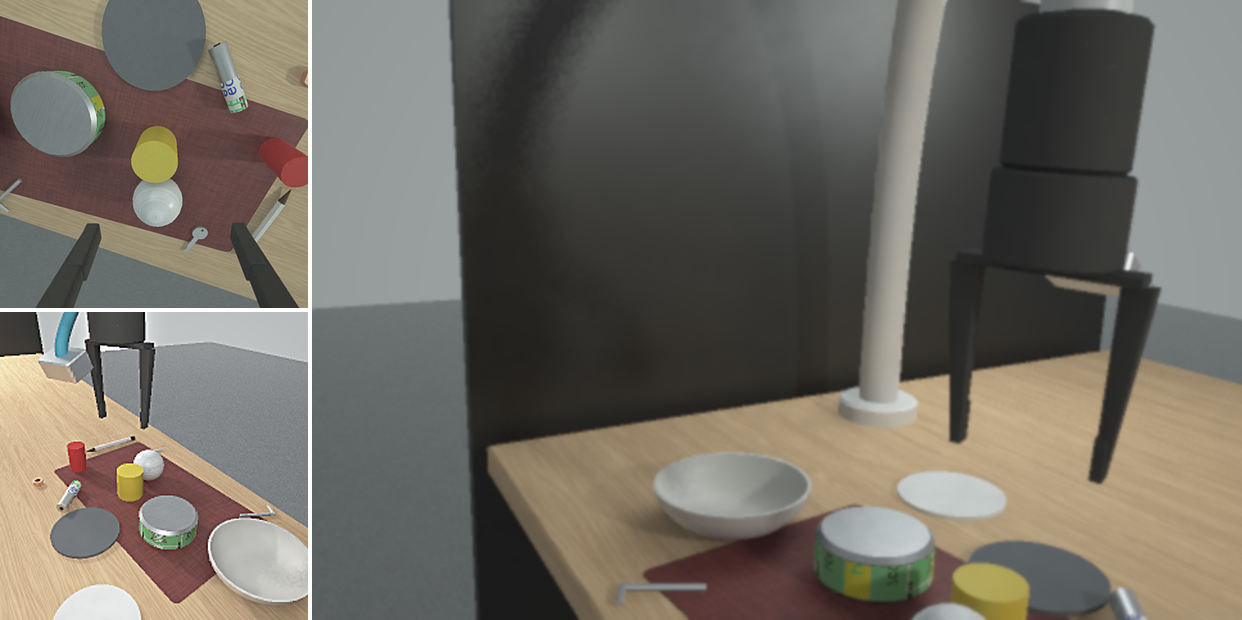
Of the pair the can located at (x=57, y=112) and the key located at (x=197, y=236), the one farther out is the key.
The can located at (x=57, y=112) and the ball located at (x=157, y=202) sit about 13.0 centimetres from each other.
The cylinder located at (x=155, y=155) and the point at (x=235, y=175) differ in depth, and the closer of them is the cylinder located at (x=155, y=155).
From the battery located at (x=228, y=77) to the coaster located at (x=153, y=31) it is 8.2 centimetres.
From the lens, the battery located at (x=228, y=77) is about 18.1 centimetres away.
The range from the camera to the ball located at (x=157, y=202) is 20.4 centimetres.
